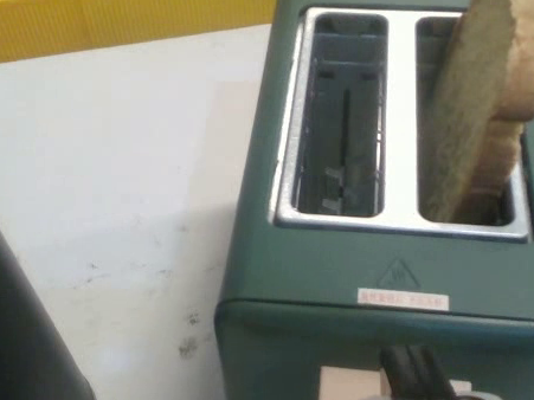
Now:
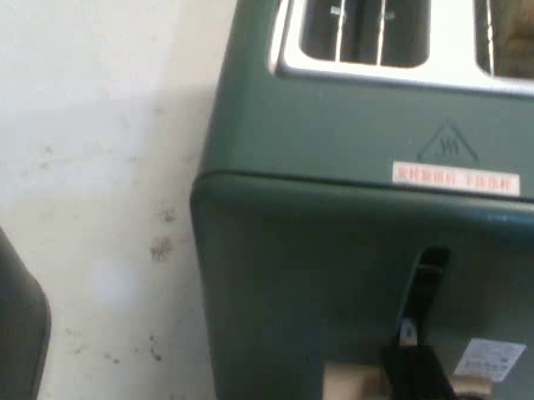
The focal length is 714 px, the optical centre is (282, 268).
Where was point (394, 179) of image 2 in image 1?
[359, 301]
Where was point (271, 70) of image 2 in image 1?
[270, 221]
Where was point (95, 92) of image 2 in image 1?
[130, 217]
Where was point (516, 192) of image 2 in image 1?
[446, 308]
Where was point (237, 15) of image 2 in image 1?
[244, 180]
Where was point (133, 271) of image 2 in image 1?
[164, 367]
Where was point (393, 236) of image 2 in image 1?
[361, 341]
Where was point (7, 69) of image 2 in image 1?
[57, 200]
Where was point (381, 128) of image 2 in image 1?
[350, 263]
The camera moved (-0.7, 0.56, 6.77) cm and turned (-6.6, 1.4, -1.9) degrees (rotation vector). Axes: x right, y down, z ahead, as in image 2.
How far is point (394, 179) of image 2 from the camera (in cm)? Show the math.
Match in image 1: (359, 301)
Lens distortion: small
With the camera's turn undone = (359, 301) rotated by (6.6, -1.4, 1.9) degrees = (342, 221)
Disparity in x = 342 - 394 = -52 px
Pixels from centre = 342 - 282 = 60 px
Depth = (focal length · move right - pixels from centre · move ahead) / disparity = (714 · (-0.7) - 60 · 6.77) / (-52) = (-499.8 - 406.2) / (-52) = -906 / (-52) = 17.4 cm
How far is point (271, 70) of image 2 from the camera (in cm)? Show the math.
Match in image 1: (270, 221)
Lens distortion: small
With the camera's turn undone = (270, 221) rotated by (6.6, -1.4, 1.9) degrees = (255, 137)
Disparity in y = 137 - 70 = 67 px
Pixels from centre = 137 - 268 = -131 px
Depth = (focal length · move down - pixels from centre · move ahead) / disparity = (714 · 0.56 - (-131) · 6.77) / 67 = (399.84 - (-886.87)) / 67 = 1286.71 / 67 = 19.2 cm
